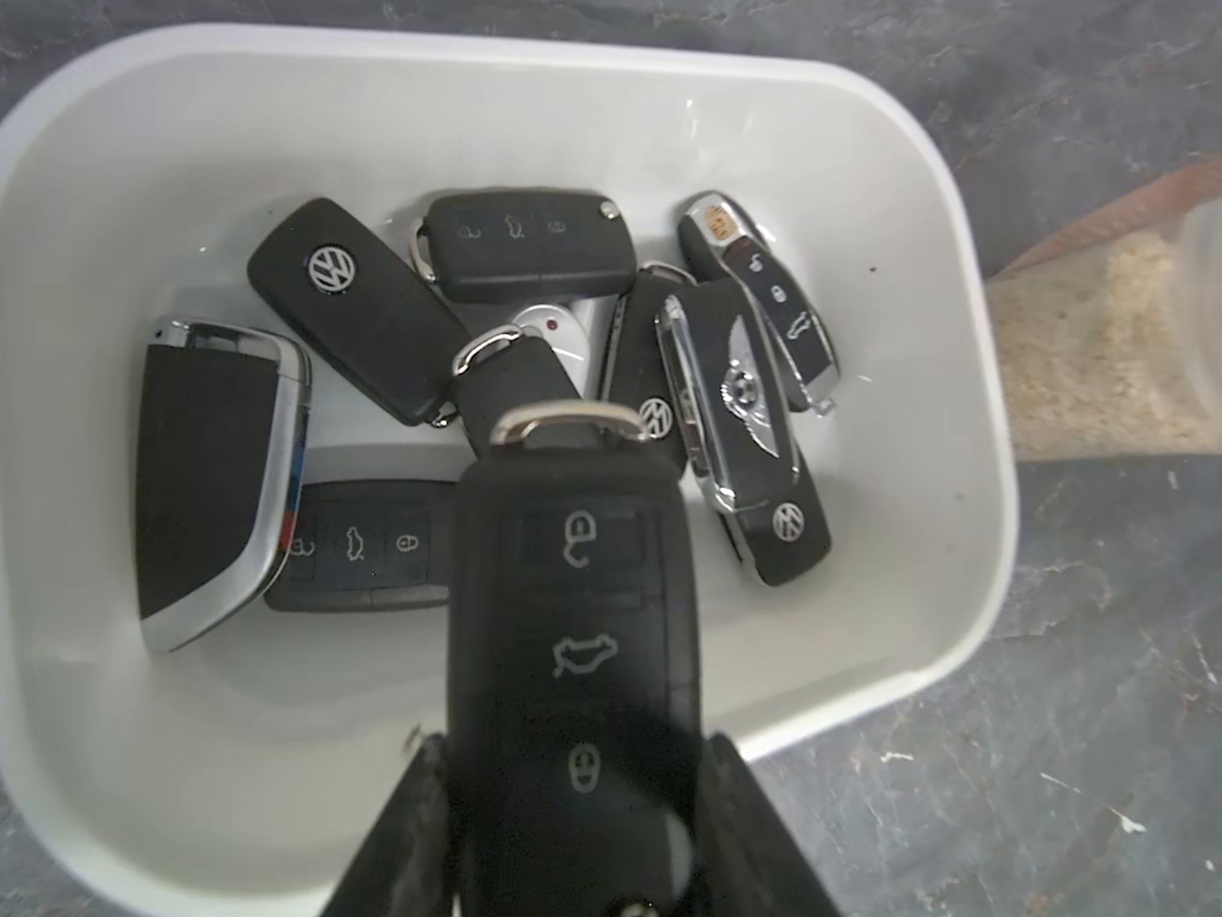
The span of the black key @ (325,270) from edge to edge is 3.4 centimeters.
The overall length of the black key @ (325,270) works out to 6.2 centimeters.
